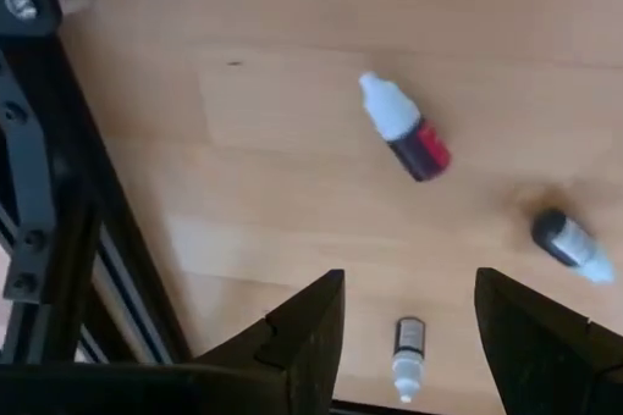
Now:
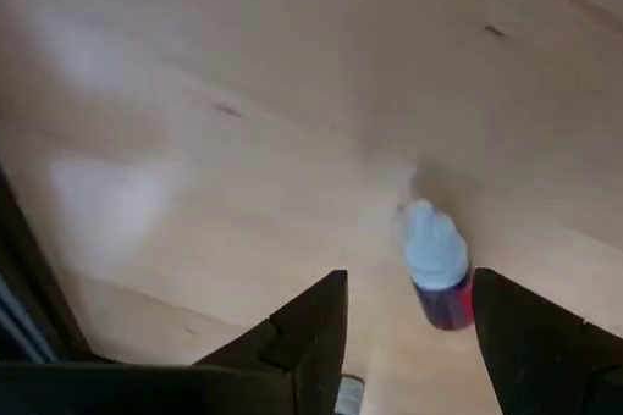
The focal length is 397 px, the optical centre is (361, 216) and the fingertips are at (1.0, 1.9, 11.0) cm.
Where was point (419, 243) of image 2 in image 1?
[373, 101]
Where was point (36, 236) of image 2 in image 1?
[147, 246]
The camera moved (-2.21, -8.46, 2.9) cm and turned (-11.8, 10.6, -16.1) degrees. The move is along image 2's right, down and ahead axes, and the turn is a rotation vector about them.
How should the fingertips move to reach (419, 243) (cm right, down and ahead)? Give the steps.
Match in image 1: (373, 101)
Lens distortion: small
Corrected for the turn = (373, 101) rotated by (11.8, -10.6, 16.1) degrees = (344, 4)
Parallax in y = 4 - 243 = -239 px
Pixels from centre = 4 - 216 = -212 px
Depth = (focal length * move down - pixels from centre * move ahead) / parallax = (397 * (-8.46) - (-212) * 2.9) / (-239) = (-3358.62 - (-614.8)) / (-239) = -2743.82 / (-239) = 11.5 cm
Right of the camera = (x - centre x) * depth / focal length = (419 - 361) * 11.5 / 397 = 1.7 cm
Down from the camera = (y - centre y) * depth / focal length = (243 - 216) * 11.5 / 397 = 0.8 cm
Offset = (right, down, depth) - fingertips = (1.7, 0.8, 11.5) - (1.0, 1.9, 11.0) = (0.7, -1.1, 0.5) cm
Would the fingertips close on that exact spot? maybe
